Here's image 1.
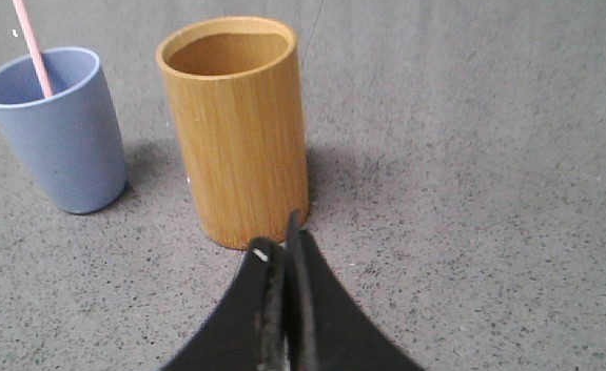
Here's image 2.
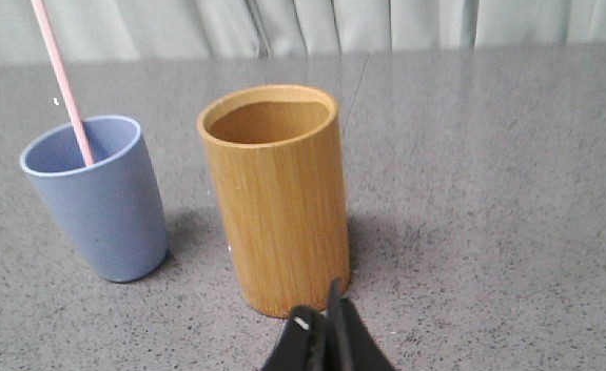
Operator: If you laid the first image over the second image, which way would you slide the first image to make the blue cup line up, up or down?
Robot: Down
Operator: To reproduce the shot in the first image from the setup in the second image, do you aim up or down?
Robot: Down
